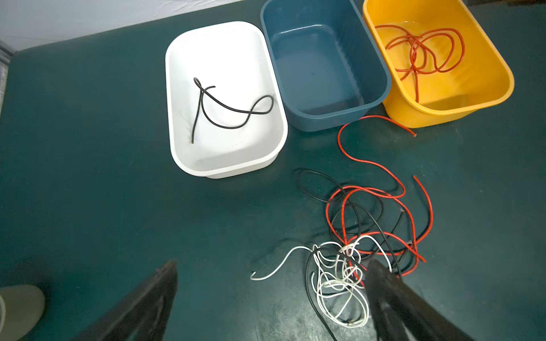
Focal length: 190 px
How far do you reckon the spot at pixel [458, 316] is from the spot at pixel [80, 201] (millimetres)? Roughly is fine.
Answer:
570
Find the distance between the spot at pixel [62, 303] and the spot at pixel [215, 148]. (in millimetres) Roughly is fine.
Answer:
294
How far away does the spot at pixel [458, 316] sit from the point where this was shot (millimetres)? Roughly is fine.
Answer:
246
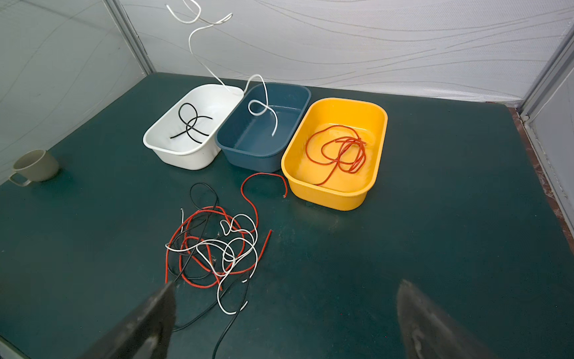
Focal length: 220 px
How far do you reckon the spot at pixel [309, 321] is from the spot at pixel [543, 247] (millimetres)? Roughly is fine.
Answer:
354
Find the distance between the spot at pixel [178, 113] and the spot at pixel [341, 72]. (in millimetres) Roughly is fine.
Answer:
459
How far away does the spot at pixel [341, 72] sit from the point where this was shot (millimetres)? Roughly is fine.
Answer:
629
